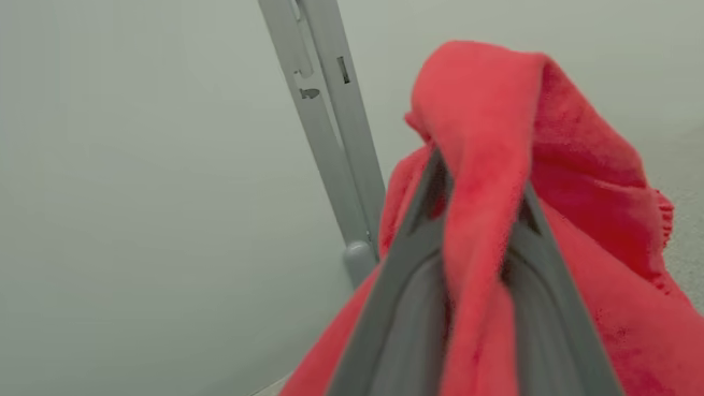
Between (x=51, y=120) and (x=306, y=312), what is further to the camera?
(x=306, y=312)

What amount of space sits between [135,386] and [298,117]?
385mm

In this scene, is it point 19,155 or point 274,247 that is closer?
point 19,155

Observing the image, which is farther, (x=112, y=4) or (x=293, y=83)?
(x=293, y=83)

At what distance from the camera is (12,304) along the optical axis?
61.5cm

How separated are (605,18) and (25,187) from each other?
2.496 feet

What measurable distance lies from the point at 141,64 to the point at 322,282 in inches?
14.46

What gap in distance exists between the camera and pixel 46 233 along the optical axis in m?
0.592

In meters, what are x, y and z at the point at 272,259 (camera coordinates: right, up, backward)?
(-0.096, -0.075, -0.710)

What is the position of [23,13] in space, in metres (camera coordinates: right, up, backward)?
(-0.283, 0.162, -0.491)

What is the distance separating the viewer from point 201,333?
2.375 feet

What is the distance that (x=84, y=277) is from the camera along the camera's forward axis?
2.066 feet

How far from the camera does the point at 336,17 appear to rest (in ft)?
1.937

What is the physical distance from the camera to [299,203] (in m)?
0.687

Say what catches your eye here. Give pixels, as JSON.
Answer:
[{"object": "red cloth", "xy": [478, 273]}]

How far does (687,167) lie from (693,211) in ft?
0.281

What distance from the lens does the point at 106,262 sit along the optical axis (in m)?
0.631

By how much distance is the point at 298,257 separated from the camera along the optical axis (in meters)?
0.724
